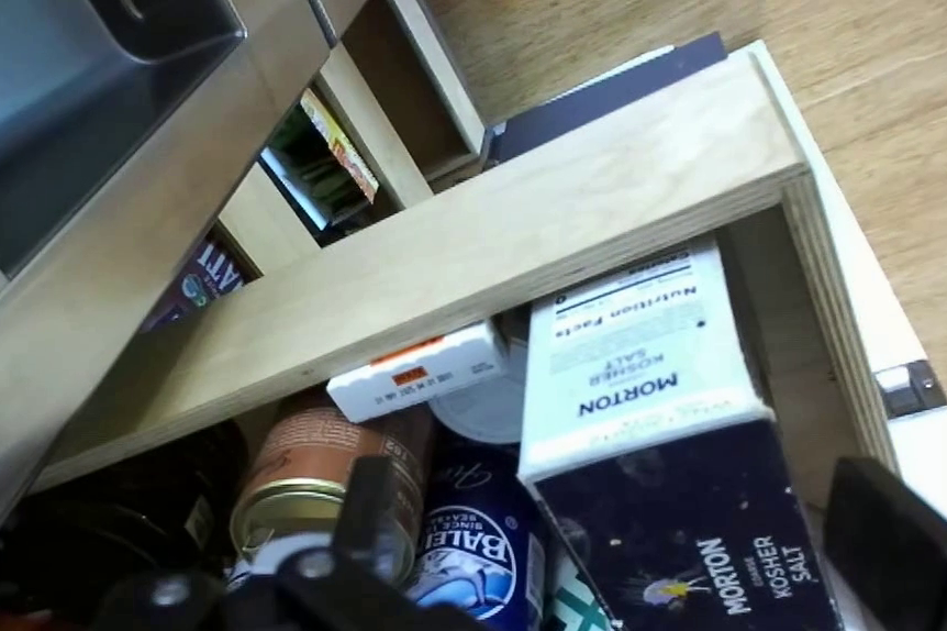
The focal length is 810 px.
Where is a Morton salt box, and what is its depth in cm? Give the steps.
Position in the image: (691, 527)
Edge pixels: (556, 528), (784, 452)
Span in pixels = √((784 − 556)² + (528 − 452)²) = 240 px
Physical span ≈ 6.9 cm
Depth = focal length × physical span / span in pixels = 810 × 6.9 / 240 = 23.3 cm
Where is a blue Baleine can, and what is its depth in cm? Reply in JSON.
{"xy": [471, 539], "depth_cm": 36.2}
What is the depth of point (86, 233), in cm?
33.9
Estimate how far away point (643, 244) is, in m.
0.28
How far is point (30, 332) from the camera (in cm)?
30.3
